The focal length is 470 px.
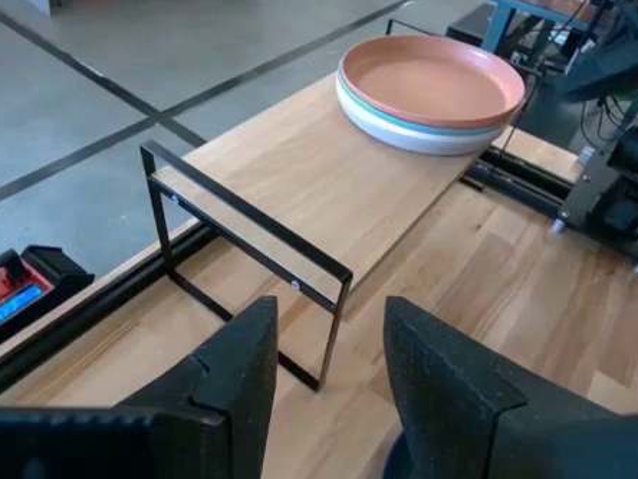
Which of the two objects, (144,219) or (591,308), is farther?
(144,219)

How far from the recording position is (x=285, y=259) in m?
0.345

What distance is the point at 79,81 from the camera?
2.354 metres

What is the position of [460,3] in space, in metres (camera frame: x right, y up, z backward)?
(1.148, 1.918, -3.811)

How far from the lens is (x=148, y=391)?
62 mm

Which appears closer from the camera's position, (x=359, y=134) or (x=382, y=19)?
(x=359, y=134)

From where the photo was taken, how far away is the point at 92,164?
1.916m

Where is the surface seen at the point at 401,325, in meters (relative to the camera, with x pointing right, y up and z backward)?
(0.016, -0.017, -0.093)

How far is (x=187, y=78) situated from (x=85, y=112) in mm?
586

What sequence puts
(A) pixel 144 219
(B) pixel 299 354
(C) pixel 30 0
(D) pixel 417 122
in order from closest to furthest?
(D) pixel 417 122
(B) pixel 299 354
(A) pixel 144 219
(C) pixel 30 0

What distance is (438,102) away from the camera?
49.9cm

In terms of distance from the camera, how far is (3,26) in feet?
8.754

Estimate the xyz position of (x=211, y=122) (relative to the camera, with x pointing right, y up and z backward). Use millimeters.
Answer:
(-521, 565, -2231)

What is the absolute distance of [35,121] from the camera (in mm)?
2074

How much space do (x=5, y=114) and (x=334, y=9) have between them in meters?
2.338

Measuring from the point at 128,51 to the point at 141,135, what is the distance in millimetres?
870

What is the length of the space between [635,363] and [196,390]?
1.889ft

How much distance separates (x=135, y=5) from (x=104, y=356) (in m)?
3.324

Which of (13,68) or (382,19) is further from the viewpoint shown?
(382,19)

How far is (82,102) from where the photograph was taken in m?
2.222

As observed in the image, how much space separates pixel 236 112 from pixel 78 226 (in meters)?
0.995

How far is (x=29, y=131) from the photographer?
2017mm

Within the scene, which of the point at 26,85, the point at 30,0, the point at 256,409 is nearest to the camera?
the point at 256,409
